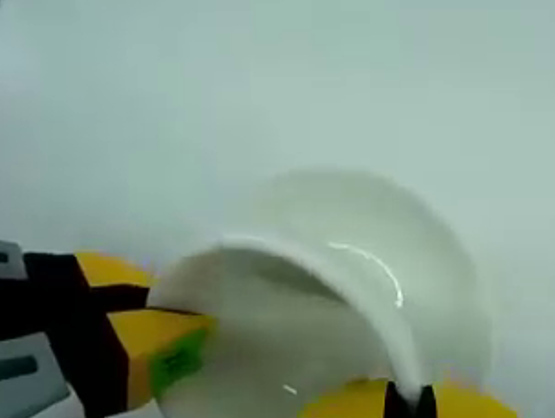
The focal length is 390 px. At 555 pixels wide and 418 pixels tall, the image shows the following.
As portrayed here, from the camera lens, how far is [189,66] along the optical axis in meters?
0.254

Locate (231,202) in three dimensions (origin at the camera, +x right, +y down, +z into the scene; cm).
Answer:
(-2.7, -0.4, 22.9)

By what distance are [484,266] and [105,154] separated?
27.3cm

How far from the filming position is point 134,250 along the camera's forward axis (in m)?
0.261

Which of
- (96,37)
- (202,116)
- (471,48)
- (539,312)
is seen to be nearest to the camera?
(539,312)

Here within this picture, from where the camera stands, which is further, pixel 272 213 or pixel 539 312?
pixel 272 213

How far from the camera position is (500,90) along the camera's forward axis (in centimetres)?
17.0

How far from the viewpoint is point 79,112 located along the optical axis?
0.306m

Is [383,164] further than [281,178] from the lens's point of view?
No

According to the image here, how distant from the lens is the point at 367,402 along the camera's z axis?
0.318 feet

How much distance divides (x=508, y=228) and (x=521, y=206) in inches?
0.52

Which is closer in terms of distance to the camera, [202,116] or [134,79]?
[202,116]

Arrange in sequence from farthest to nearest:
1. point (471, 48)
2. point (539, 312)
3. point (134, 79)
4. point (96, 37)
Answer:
1. point (96, 37)
2. point (134, 79)
3. point (471, 48)
4. point (539, 312)

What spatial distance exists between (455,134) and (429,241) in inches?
2.22

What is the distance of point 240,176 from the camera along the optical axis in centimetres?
22.7

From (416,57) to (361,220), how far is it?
0.310ft

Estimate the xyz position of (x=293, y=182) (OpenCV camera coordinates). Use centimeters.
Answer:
(0.9, -1.4, 21.1)

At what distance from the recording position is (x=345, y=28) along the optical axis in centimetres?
20.9

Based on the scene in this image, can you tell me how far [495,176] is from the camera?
169mm

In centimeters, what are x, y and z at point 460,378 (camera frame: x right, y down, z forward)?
(8.6, 8.8, 16.6)

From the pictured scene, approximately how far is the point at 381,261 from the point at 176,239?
13.2cm

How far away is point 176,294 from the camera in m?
0.151

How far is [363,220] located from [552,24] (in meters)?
0.156
